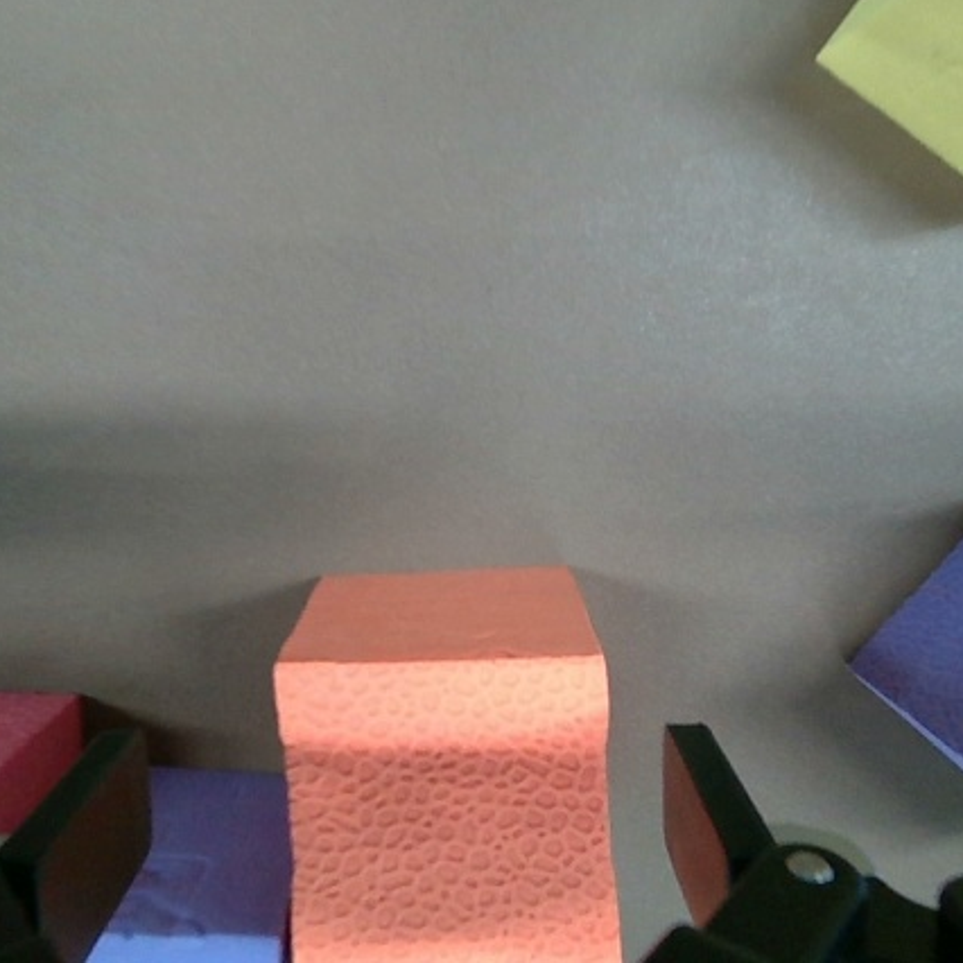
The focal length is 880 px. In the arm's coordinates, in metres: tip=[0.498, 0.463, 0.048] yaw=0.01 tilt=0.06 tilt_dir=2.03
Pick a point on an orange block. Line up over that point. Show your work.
Orange block: at (441, 771)
Where the gripper would land: (406, 742)
Offset right in the image ≈ 0.008 m
Offset up in the image ≈ -0.001 m
Image right, in the arm's axes = (cos(yaw), sin(yaw)) = (cos(0.01), sin(0.01)) = (1.000, 0.010)
Image up, in the arm's axes = (-sin(yaw), cos(yaw)) = (-0.010, 1.000)
Move = offset right × image right + offset up × image up = 0.008 × (1.000, 0.010) + (-0.001) × (-0.010, 1.000) = (0.008, -0.001) m
Goal = tip + move = (0.498, 0.463) + (0.008, -0.001) = (0.506, 0.462) m
Length of the move = √(0.008² + (-0.001)²) = 0.008 m
Lined up before moving (within 0.02 m)? 0.008 < 0.02, so yes
